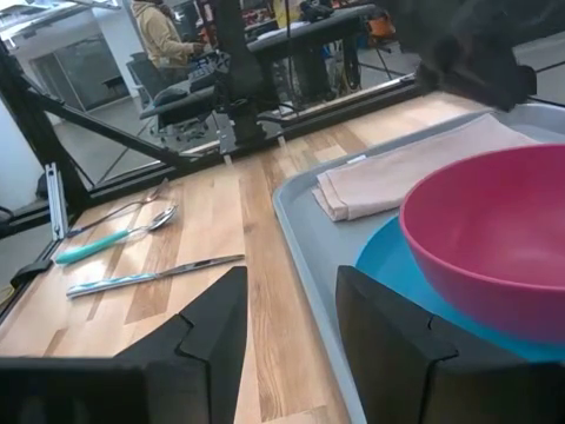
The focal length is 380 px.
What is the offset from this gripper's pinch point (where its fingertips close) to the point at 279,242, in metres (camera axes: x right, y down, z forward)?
(-0.007, 0.015, 0.324)

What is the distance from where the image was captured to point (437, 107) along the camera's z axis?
0.661m

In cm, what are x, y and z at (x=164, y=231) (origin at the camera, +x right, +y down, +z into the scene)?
(-17.3, 2.8, 54.3)

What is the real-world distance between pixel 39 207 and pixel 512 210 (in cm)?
81.2

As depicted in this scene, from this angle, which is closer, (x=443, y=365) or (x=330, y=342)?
(x=443, y=365)

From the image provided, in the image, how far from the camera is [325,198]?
0.449m

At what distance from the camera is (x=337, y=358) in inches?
9.89

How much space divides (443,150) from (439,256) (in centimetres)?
23.9

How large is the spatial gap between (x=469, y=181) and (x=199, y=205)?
40.2 cm

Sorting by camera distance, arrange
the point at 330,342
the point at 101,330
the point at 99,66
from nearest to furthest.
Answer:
the point at 330,342 < the point at 101,330 < the point at 99,66

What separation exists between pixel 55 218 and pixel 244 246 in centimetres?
42.2

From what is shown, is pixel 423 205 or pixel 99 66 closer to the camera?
pixel 423 205

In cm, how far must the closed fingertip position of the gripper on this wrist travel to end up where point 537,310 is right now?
13.5

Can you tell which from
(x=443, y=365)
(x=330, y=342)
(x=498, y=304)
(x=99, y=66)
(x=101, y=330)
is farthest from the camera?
(x=99, y=66)

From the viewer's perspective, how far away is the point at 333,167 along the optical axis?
510 mm

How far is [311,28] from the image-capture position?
1177mm

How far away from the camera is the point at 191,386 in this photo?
48 millimetres

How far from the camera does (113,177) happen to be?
2.601 ft

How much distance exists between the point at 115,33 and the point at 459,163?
5.016 m

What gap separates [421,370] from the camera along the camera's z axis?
63 mm

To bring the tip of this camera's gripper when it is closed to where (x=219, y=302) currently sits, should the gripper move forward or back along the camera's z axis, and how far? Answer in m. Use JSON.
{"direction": "back", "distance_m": 0.031}

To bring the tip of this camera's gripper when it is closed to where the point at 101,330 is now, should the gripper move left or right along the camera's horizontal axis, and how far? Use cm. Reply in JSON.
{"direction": "left", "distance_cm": 19.0}

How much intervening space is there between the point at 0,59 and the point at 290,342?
2.223 feet

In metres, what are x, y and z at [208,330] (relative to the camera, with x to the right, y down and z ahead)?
(-0.013, 0.021, 0.066)

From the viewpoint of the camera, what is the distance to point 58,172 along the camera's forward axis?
0.696 m

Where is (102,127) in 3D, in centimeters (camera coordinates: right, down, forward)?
(-34.4, -16.1, 70.4)

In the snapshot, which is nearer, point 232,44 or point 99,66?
point 232,44
